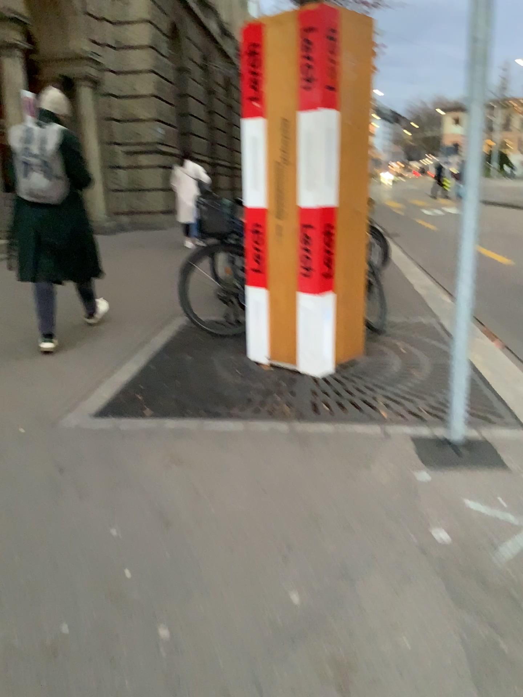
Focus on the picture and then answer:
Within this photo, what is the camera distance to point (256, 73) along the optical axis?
333 centimetres

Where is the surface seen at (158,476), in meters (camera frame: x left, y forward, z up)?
(0.41, 2.32, -0.55)

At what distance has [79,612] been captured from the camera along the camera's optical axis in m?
1.59

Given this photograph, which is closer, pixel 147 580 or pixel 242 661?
pixel 242 661

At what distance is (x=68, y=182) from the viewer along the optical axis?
3961 mm

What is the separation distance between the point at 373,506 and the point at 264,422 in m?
0.87

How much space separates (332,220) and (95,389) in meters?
1.67

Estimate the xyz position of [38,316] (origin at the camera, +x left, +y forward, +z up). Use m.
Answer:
(1.53, 3.99, 0.17)

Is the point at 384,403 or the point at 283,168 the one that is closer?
the point at 384,403

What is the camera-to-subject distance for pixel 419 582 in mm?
1682

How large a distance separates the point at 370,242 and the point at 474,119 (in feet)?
8.41

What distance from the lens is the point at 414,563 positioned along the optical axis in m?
1.77

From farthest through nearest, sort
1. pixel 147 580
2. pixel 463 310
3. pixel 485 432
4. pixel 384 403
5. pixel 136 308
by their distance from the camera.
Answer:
pixel 136 308 → pixel 384 403 → pixel 485 432 → pixel 463 310 → pixel 147 580

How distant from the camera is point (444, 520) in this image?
6.57ft

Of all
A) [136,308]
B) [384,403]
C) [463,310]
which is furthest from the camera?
[136,308]

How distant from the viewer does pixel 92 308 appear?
4.50 meters

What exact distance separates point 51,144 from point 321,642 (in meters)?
3.47

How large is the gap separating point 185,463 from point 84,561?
69 cm

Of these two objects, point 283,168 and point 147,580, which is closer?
point 147,580

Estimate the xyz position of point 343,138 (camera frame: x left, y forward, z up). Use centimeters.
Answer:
(-46, 319, 112)

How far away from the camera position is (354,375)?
3.51 metres

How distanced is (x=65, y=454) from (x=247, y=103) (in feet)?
7.30

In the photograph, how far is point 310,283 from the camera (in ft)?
11.2
